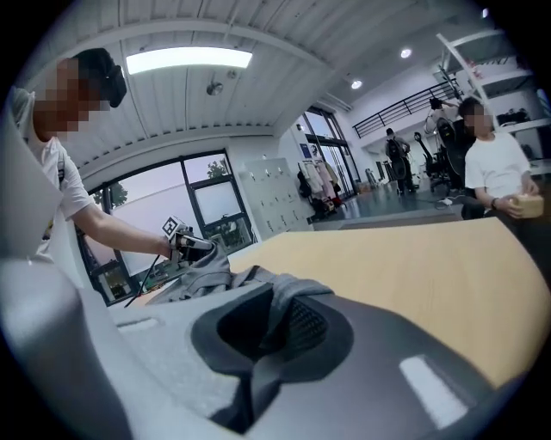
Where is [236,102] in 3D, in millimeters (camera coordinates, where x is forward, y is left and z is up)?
(1733, 699, 2035)

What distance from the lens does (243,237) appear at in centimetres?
269.3

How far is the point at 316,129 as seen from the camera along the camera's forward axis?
4.42 meters

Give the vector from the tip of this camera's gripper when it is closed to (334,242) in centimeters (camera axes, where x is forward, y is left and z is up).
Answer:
(34.1, -21.7, -2.9)

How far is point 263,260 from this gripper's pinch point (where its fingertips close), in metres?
0.44

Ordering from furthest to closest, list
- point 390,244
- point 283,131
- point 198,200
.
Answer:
point 283,131, point 198,200, point 390,244

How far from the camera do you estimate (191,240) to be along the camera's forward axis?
0.38m

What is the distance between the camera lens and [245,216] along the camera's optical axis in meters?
2.72

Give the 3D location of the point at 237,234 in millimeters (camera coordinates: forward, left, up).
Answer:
(2635, 826, -289)

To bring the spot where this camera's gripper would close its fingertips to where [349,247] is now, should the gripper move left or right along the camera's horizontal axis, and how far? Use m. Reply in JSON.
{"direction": "right", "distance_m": 0.233}

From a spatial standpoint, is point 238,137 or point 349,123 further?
point 349,123

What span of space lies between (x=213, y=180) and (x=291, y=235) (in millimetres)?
2331

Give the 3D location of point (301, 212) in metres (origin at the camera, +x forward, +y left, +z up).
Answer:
(2.550, -0.494, 0.152)

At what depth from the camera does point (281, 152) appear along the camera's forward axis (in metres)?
3.04

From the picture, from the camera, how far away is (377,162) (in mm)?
5834

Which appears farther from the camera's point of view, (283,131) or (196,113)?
(283,131)

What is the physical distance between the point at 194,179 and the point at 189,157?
0.50 m

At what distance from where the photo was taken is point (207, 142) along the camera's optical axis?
7.132ft

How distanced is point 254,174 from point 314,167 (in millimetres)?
1636

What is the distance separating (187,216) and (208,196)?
57.6 centimetres

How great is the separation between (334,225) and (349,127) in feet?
20.49

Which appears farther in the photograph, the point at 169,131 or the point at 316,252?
the point at 169,131

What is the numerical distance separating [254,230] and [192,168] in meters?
1.83

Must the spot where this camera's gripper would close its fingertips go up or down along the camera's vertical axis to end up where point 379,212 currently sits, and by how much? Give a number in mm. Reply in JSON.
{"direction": "up", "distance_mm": 192}

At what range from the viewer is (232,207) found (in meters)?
2.62

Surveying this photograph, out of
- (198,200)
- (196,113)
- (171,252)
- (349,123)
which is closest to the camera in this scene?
(171,252)

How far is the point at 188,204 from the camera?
85.82 inches
